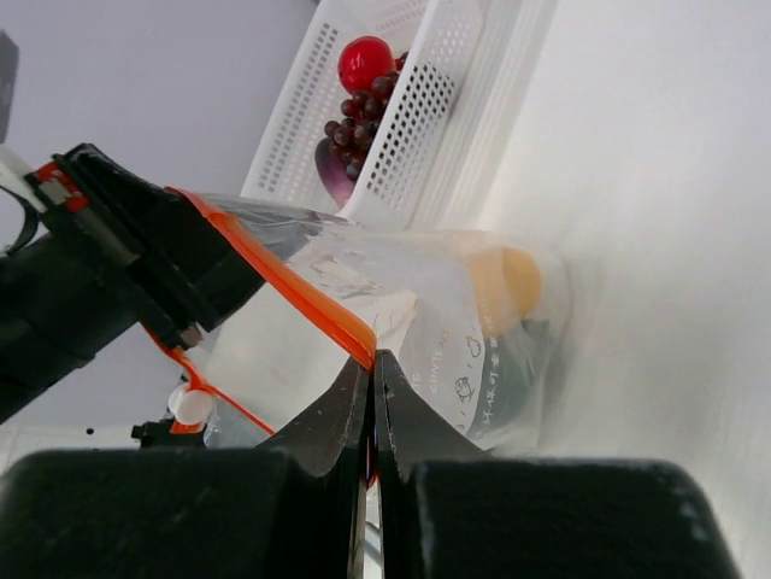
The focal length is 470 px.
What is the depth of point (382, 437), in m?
0.084
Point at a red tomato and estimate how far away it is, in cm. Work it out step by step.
Location: (365, 59)
Endpoints: (340, 75), (389, 51)
Span in pixels = sqrt((389 - 340)^2 + (75 - 51)^2) = 55 px
Actual span: about 6.8 cm
Depth = focal length * actual span / span in pixels = 470 * 6.8 / 55 = 58.1 cm
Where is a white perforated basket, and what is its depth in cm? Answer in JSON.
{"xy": [440, 30], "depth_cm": 46.7}
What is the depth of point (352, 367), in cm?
12.4
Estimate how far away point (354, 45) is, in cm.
58.8
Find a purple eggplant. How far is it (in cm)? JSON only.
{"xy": [330, 168], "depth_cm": 60.3}
